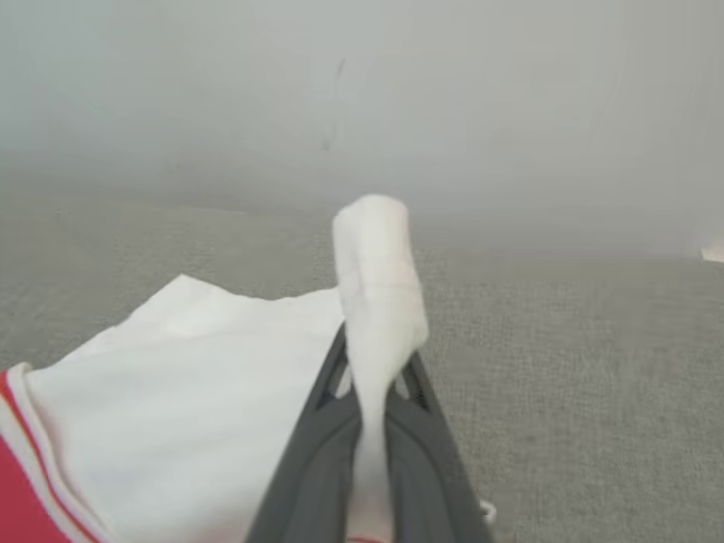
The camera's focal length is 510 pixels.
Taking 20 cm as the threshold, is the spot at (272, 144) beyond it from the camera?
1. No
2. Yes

2. Yes

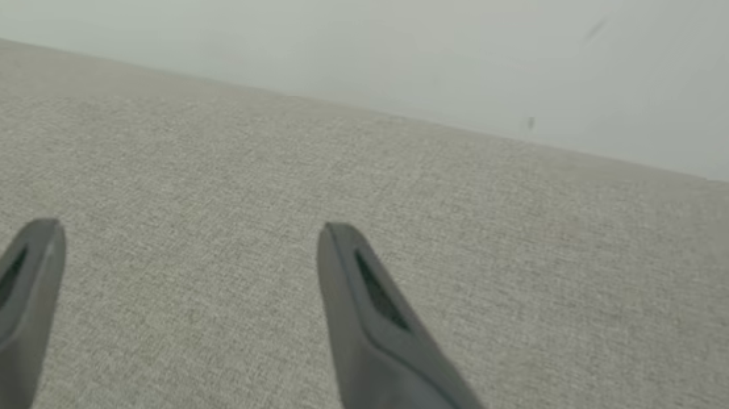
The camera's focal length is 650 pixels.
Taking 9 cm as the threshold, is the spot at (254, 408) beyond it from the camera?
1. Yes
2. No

1. Yes

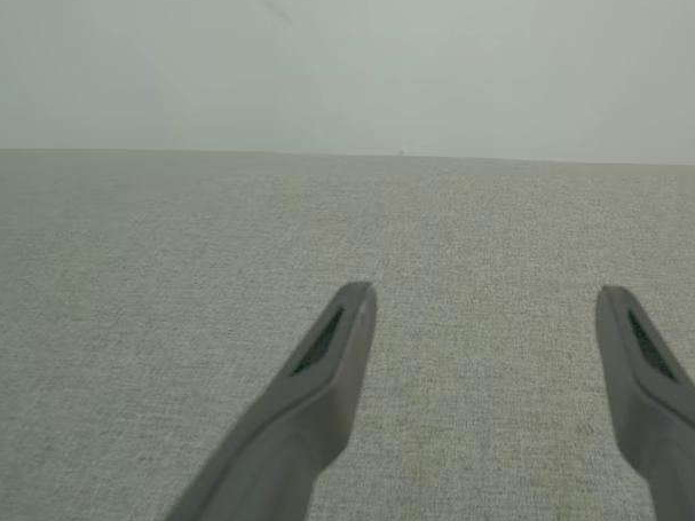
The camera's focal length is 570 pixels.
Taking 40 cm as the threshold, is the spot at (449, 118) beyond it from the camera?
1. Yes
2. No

1. Yes

